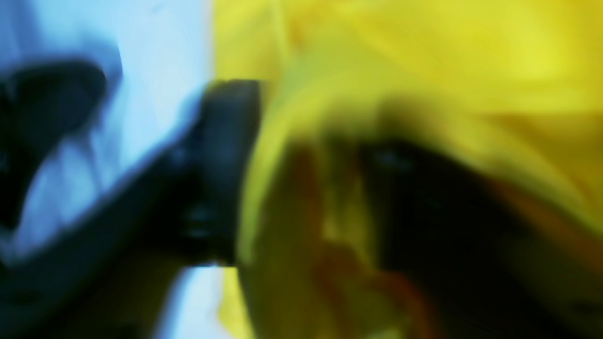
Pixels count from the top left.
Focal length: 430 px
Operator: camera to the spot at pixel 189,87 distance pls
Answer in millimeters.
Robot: I'd estimate 198 mm.
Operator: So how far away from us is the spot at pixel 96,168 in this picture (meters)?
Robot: The depth is 0.245 m.
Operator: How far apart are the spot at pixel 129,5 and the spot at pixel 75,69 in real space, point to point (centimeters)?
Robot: Close to 5.1 cm.
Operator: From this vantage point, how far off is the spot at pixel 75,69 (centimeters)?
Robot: 23.0 cm or so.
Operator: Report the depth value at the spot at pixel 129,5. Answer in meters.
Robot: The depth is 0.208 m.
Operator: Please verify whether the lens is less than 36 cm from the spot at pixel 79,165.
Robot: Yep
